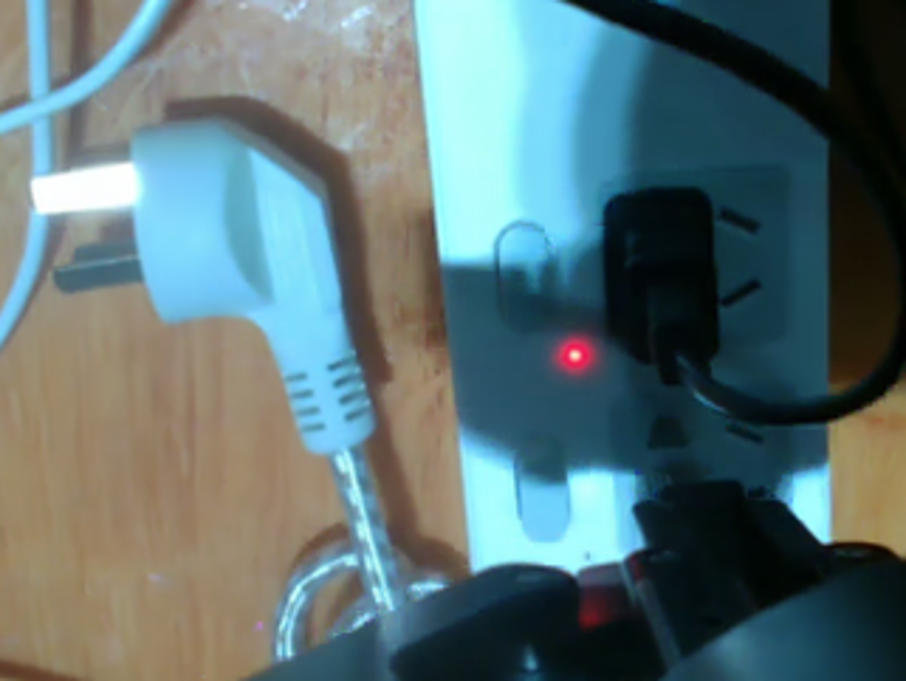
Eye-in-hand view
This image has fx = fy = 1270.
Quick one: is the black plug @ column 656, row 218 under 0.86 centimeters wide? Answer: no
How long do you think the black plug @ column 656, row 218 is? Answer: 3.3 centimeters
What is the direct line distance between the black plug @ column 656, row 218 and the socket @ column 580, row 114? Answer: 2.2 centimeters
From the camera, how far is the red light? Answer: 23.2 centimeters
